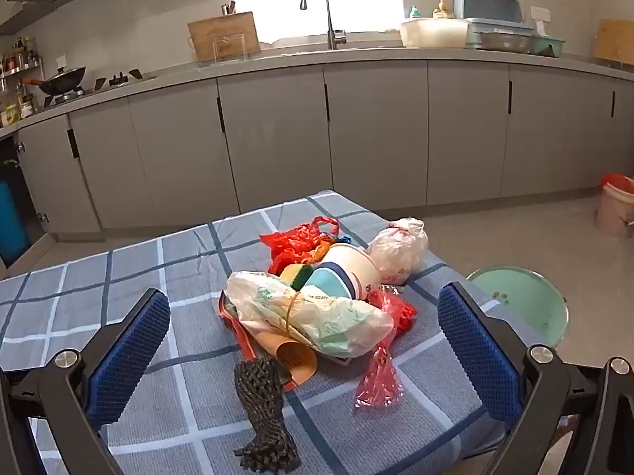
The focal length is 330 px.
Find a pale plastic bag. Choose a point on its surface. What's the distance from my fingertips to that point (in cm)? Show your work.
Where the fingertips would meet: pixel (299, 281), depth ≈ 13.1 cm
Pale plastic bag: pixel (398, 251), depth ≈ 39.2 cm
Forward = object depth − fingertip depth = 39.2 − 13.1 = 26.1 cm
Right of the fingertips ≈ 12.1 cm
Down from the fingertips ≈ 3.4 cm
Straight-line distance = √(forward² + right² + down²) = √(26.1² + 12.1² + 3.4²) = 29.0 cm
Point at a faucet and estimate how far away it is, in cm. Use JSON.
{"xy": [335, 36], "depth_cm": 158.7}
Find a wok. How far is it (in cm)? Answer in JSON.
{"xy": [64, 82], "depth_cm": 142.1}
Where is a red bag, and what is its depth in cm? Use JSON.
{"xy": [302, 239], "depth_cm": 49.7}
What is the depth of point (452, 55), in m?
1.151
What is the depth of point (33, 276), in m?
0.491
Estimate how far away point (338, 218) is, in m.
0.604
